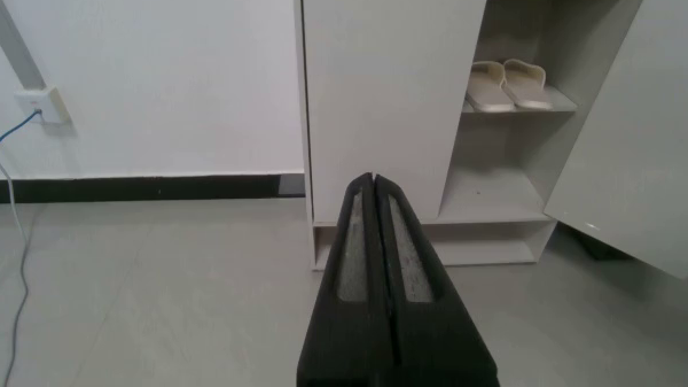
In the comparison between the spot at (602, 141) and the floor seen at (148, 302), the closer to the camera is the spot at (602, 141).
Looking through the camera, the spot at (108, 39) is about 781 mm away.
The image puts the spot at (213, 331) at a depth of 758 mm.
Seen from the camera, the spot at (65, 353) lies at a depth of 722 mm.
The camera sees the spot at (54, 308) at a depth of 790 mm.
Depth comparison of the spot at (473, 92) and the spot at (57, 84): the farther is the spot at (57, 84).
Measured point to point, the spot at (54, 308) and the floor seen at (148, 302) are 198 mm apart.
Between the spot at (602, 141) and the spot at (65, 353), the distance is 1068 mm.
